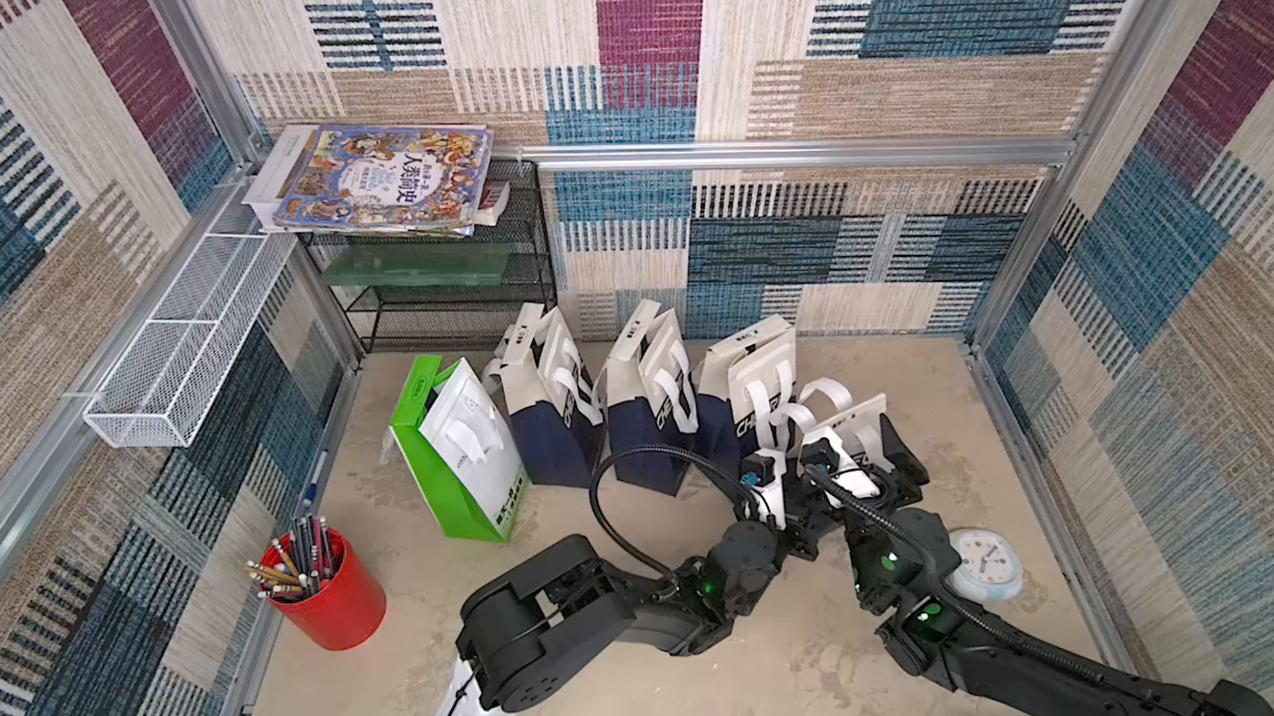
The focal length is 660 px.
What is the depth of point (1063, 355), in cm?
103.8
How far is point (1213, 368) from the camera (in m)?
0.761
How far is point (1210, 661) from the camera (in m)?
0.779
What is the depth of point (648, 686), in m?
0.850
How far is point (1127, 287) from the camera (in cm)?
89.6
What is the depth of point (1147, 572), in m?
0.878
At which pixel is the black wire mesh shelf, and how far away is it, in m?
(393, 291), 1.159 m
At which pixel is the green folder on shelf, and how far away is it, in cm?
(390, 264), 100.3 cm
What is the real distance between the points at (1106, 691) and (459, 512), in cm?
75.1
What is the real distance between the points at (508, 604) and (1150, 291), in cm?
89.0
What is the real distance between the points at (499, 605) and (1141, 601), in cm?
87.5
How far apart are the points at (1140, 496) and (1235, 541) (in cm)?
14.9
